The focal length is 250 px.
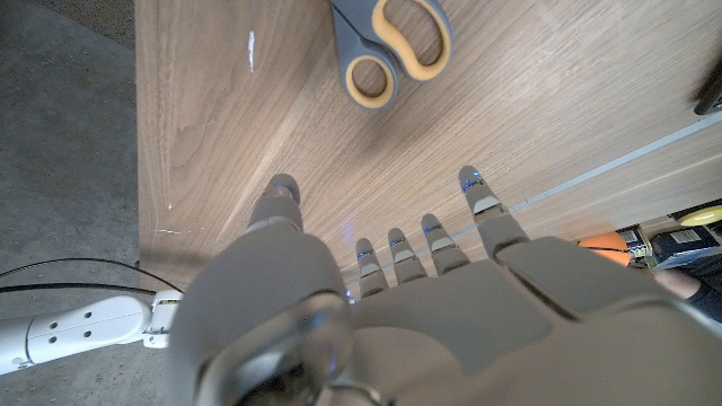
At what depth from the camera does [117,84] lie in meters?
0.898

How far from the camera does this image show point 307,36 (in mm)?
175

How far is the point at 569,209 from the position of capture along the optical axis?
1.334 ft

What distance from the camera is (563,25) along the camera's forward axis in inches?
6.92

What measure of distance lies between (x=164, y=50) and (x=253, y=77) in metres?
0.060

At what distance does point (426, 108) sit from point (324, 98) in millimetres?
93

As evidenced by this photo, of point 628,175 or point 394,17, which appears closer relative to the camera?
point 394,17

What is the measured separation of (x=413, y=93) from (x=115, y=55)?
1.256 metres

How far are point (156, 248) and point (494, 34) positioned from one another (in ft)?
1.914

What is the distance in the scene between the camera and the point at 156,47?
0.178 metres

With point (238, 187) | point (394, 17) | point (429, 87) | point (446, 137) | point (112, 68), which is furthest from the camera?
point (112, 68)

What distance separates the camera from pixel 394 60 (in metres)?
0.192

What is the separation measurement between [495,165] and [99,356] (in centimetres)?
102.2

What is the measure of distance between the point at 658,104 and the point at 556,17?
0.540ft

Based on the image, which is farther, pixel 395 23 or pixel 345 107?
pixel 345 107

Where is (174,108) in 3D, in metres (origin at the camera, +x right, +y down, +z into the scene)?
(-0.165, -0.086, 0.219)

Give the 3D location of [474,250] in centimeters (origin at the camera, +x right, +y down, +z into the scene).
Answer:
(24.6, 7.1, 54.7)

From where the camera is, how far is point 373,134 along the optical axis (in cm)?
25.4

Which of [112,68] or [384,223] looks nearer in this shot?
[384,223]

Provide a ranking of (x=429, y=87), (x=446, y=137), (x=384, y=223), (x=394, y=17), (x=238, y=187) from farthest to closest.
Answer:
(x=384, y=223) → (x=238, y=187) → (x=446, y=137) → (x=429, y=87) → (x=394, y=17)

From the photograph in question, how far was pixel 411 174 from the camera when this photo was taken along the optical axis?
31.1 centimetres

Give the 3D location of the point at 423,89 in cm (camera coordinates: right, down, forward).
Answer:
(5.3, -9.9, 21.4)

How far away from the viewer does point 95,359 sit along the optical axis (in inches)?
26.09
